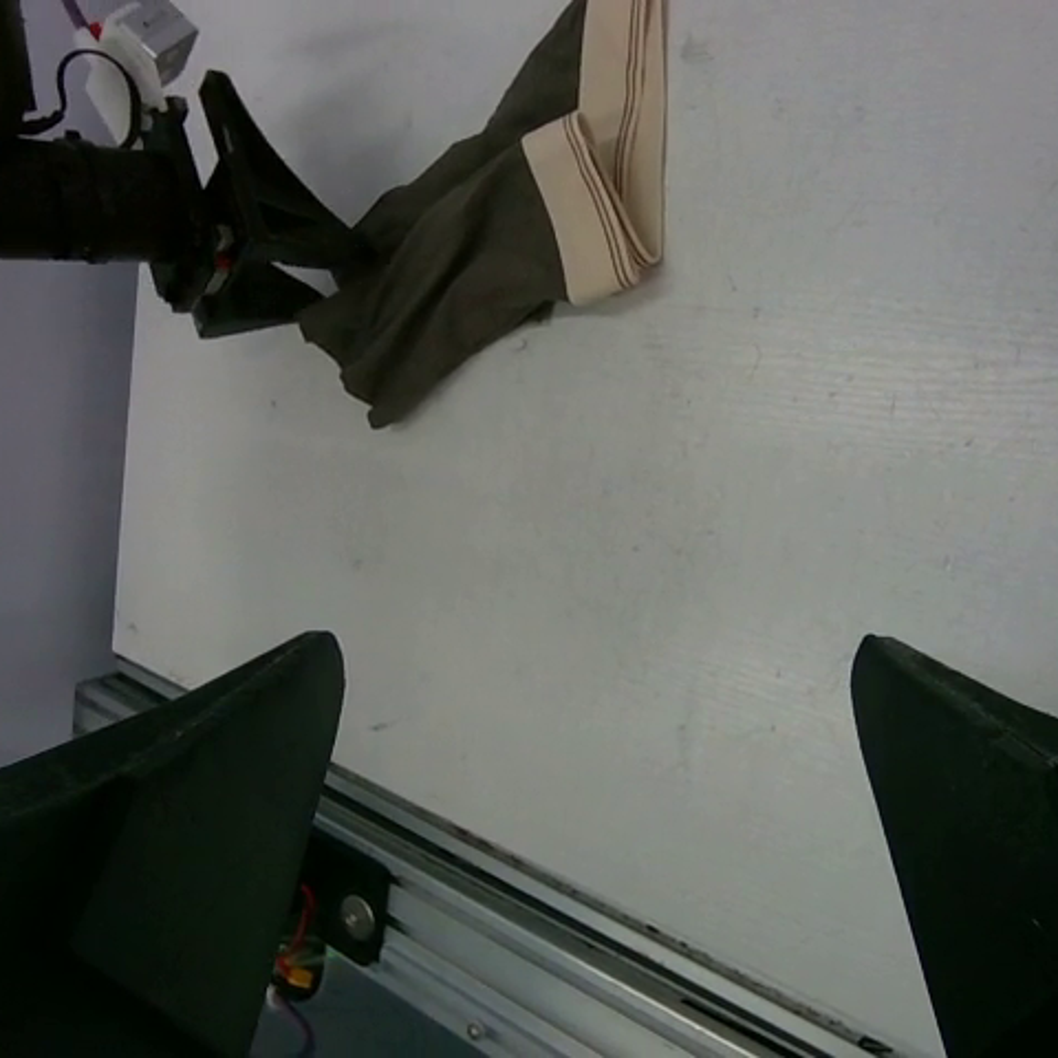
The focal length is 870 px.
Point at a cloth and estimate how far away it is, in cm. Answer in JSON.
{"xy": [541, 210], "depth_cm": 42.9}
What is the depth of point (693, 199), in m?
0.417
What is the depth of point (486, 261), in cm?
45.5
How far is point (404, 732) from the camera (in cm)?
54.8
